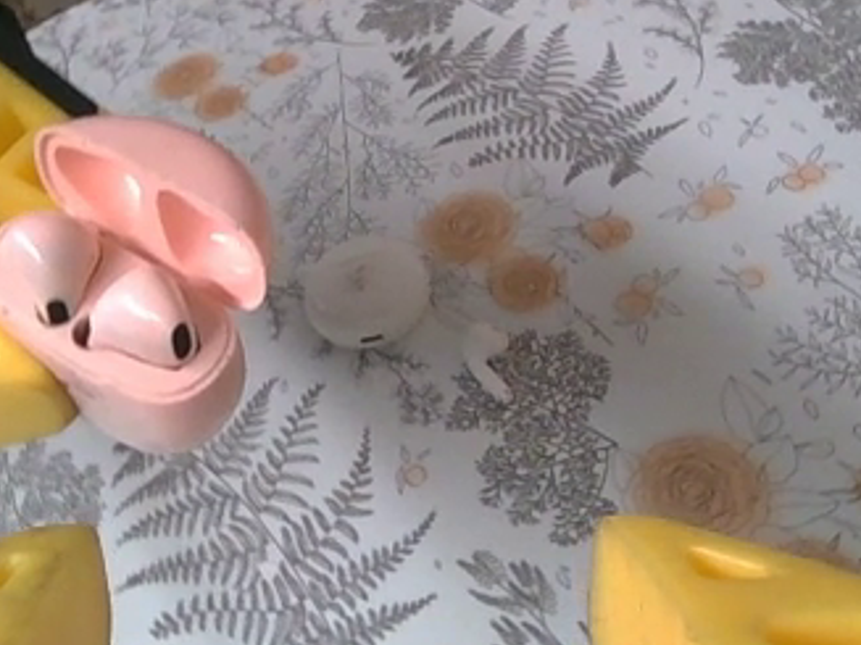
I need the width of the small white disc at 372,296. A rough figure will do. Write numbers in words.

forty-nine millimetres

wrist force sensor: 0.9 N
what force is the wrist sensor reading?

0.9 N

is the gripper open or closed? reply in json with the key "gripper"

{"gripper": "open"}

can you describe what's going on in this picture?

a wrist or gripper camera is looking down at a white surface printed with grey ferns and orange flowers. an open case with two earbuds in it sits on the left, and a rounded white case and a loose white earbud lie near the middle. yellow gripper parts show at the edges.

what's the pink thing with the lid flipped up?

it's an open earbud charging case.

